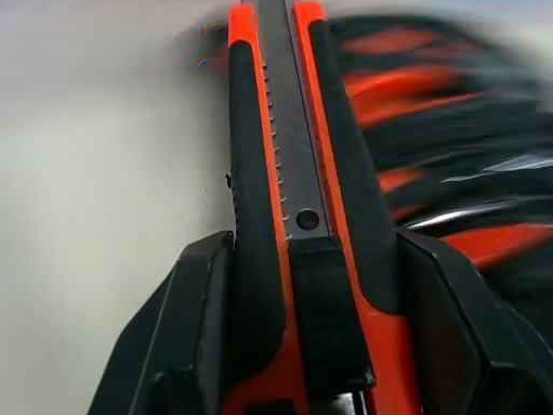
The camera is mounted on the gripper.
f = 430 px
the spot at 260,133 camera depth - 0.115 meters
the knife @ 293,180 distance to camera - 0.106 meters
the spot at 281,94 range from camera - 0.125 meters
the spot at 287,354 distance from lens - 0.078 meters
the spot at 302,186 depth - 0.105 meters
